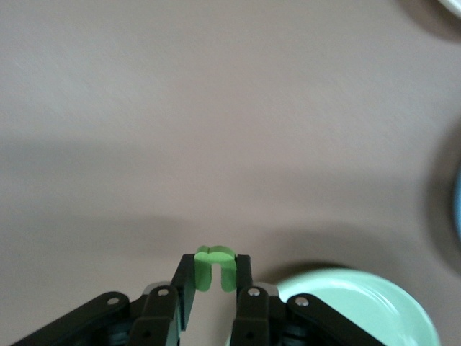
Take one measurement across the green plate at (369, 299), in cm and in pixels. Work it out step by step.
Physical size ≈ 13.4 cm
Edges: (300, 275), (437, 334)
Size in the image = sqrt((437 - 300)^2 + (334 - 275)^2) = 149 px
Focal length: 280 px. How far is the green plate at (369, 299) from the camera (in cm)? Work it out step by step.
Depth = focal length * physical size / size in the image = 280 * 13.4 / 149 = 25.2 cm
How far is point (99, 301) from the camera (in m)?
0.110
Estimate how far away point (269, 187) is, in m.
0.254
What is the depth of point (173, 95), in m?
0.239
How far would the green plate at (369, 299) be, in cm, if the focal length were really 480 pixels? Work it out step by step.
Depth = focal length * physical size / size in the image = 480 * 13.4 / 149 = 43.2 cm
